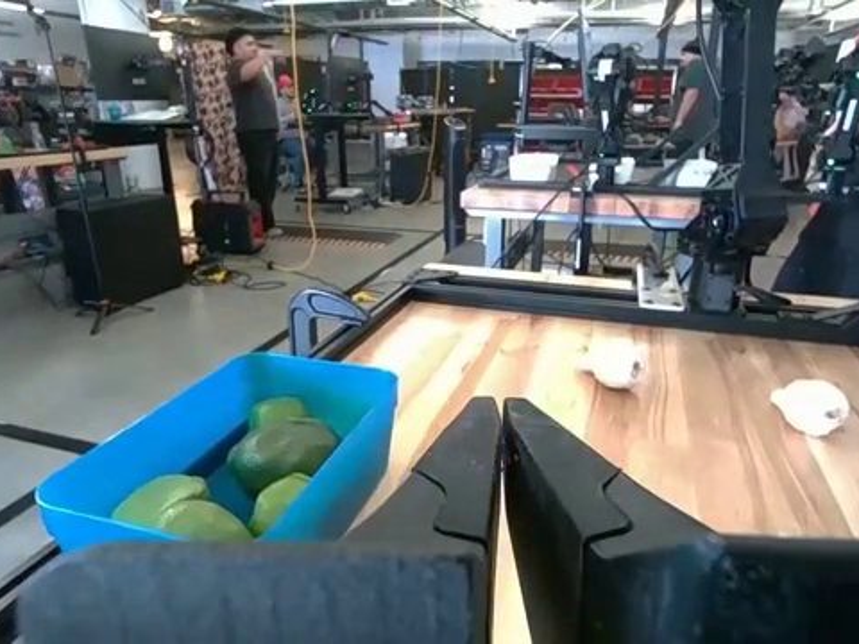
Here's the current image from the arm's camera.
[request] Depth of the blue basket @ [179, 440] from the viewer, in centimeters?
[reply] Looks like 36.3 centimeters.
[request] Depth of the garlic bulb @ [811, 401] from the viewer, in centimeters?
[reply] Looks like 43.9 centimeters.
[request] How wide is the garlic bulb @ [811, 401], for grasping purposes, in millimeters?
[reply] 42 millimeters wide.
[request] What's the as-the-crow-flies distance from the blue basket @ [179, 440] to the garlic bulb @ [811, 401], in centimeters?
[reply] Approximately 45.2 centimeters.
